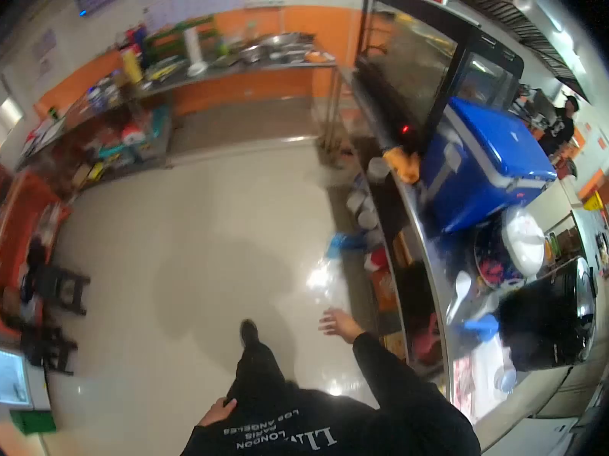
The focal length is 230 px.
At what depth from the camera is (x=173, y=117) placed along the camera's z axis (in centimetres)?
160.8

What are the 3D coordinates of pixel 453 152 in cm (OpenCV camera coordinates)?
(46.5, -23.3, 58.6)

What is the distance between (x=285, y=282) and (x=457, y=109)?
1.58m

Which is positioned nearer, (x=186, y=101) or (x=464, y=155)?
(x=464, y=155)

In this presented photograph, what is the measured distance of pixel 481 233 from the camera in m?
0.64

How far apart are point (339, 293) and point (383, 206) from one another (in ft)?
2.38

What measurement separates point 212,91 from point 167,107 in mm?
407

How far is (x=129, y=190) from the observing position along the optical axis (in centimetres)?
167.7

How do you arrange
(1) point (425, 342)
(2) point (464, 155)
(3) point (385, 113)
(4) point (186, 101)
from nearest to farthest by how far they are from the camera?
(2) point (464, 155) → (1) point (425, 342) → (3) point (385, 113) → (4) point (186, 101)

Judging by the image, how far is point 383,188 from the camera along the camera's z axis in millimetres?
1179

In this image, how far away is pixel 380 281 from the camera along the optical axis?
1.39 metres

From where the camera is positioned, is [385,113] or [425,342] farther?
[385,113]

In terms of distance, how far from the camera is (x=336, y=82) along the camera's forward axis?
1396 millimetres

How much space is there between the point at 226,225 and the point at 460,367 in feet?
6.09

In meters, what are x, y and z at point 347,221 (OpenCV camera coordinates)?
(0.304, -0.043, 1.618)

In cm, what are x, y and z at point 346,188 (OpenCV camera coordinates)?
(31.3, -29.2, 170.2)

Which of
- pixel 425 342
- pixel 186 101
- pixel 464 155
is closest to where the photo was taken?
pixel 464 155

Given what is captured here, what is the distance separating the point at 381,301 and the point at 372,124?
3.401 ft

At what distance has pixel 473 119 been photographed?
49.7 cm

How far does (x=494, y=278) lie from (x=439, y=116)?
0.61m

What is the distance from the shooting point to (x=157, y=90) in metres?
1.29

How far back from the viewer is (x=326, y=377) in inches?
51.83
